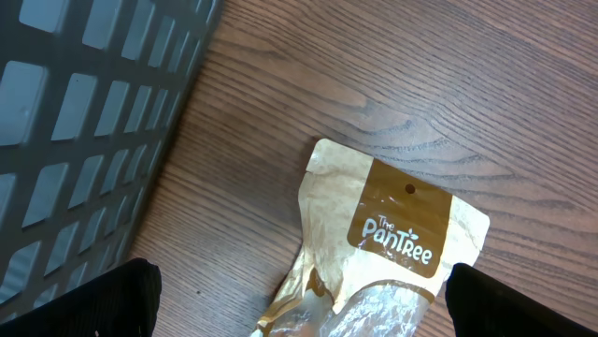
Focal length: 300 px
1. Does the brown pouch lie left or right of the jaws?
right
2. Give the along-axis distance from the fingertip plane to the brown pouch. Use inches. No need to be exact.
4
